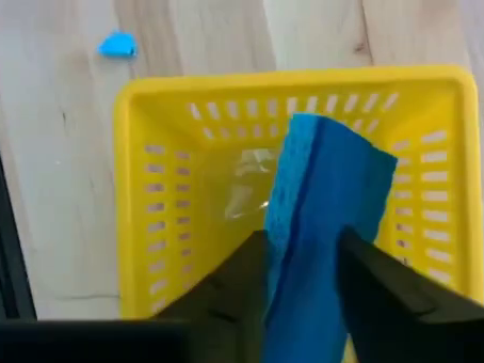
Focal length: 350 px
Question: If the blue sponge at pixel (310, 225) and the small blue scrap at pixel (117, 46) were swept rightward together in the camera's view, which of the blue sponge at pixel (310, 225) or the small blue scrap at pixel (117, 46) would be at the back, liable to be bumped from behind?
Answer: the small blue scrap

Question: Scanning the photo from right to left, which object comes up first: the small blue scrap at pixel (117, 46) or the blue sponge at pixel (310, 225)?
Answer: the blue sponge

Question: If the camera moved only as far as the small blue scrap at pixel (117, 46) is away, would it still fall short of the blue sponge at pixel (310, 225)?
Answer: no

Question: To make 'the small blue scrap at pixel (117, 46) is ___ the camera than the blue sponge at pixel (310, 225)' false, which would you put in the blank, farther from or closer to?
Answer: closer to

